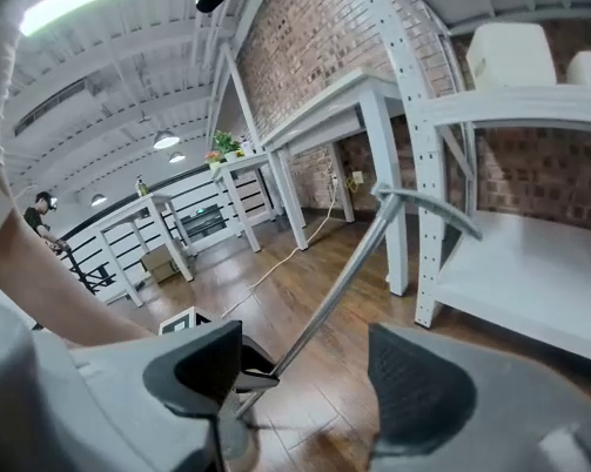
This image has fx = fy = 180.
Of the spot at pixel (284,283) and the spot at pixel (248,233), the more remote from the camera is the spot at pixel (248,233).
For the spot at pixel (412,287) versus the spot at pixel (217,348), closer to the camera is the spot at pixel (217,348).
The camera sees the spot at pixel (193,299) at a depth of 1057 mm.
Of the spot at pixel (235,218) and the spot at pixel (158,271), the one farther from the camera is the spot at pixel (235,218).
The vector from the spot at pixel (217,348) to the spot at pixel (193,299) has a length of 1240 mm.
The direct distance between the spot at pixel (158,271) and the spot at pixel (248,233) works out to 1045 mm.
